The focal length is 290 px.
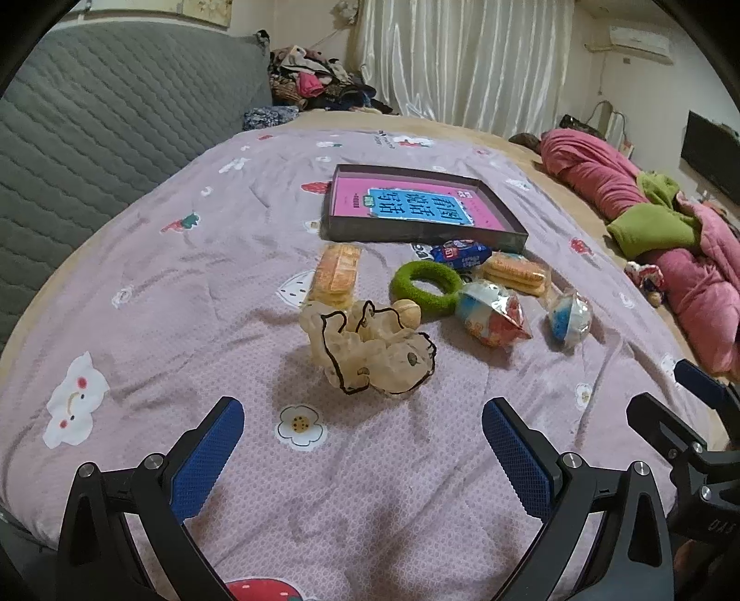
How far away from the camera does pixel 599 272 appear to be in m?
0.370

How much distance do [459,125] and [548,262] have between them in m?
2.622

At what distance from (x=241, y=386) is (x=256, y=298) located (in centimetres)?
9.8

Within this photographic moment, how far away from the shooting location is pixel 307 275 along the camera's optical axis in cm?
29.5

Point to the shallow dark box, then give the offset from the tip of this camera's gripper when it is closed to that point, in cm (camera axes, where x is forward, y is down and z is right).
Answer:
[416, 211], offset (31.0, -20.8, 8.4)

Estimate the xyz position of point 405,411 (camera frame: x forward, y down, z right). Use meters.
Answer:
(0.195, 0.067, 0.029)

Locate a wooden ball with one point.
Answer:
(407, 312)

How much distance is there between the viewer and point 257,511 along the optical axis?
140 mm

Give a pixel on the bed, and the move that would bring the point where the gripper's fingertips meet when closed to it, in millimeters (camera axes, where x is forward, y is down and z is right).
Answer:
[139, 287], offset (122, -69, -260)

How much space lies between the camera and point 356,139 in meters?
0.745

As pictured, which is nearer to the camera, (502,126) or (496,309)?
(496,309)

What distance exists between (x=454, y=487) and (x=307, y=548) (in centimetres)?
10.1

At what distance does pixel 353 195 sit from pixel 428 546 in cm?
48.9

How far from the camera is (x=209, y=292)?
26.6 centimetres

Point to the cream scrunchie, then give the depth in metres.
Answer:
(370, 354), 0.175 metres

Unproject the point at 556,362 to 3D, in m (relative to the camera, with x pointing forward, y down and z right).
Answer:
(0.231, 0.044, 0.186)

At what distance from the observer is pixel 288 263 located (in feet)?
1.021

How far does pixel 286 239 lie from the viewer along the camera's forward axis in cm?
35.0

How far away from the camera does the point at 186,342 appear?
21.6 cm

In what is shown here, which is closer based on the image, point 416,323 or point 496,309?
point 496,309

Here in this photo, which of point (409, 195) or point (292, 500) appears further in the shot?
point (409, 195)
